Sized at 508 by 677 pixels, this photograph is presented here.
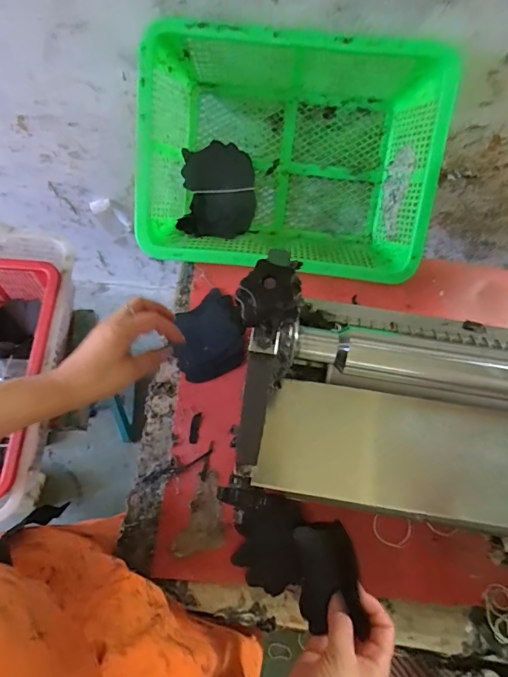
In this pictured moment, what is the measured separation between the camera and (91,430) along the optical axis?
4.217 feet

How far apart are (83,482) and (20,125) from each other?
91.3cm

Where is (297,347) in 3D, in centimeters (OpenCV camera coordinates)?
(3.8, 0.8, 38.8)

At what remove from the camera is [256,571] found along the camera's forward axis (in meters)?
0.516

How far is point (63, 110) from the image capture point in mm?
742

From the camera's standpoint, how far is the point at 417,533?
0.540 m

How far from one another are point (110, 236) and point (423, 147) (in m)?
0.813

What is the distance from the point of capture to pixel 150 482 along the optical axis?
0.564 m

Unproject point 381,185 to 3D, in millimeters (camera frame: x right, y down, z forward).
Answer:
(194, -233, 674)

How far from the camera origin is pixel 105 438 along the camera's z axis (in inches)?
50.32

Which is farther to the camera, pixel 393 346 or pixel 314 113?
pixel 314 113

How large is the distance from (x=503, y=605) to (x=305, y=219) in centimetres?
57.5

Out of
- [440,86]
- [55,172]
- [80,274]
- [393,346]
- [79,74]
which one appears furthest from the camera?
[80,274]

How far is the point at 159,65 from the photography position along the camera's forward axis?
576 millimetres

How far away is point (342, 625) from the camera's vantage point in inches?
15.30

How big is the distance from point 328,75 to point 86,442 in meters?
1.106

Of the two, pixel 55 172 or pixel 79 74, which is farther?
pixel 55 172

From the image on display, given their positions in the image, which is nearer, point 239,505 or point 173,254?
point 239,505

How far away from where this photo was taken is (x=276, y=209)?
0.705m

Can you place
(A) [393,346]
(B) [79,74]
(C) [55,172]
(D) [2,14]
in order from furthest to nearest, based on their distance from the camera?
(C) [55,172], (B) [79,74], (D) [2,14], (A) [393,346]

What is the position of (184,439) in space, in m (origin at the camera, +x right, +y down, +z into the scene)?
(-0.092, 0.133, 0.581)

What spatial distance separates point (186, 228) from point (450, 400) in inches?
18.14

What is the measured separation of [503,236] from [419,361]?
27.22 inches
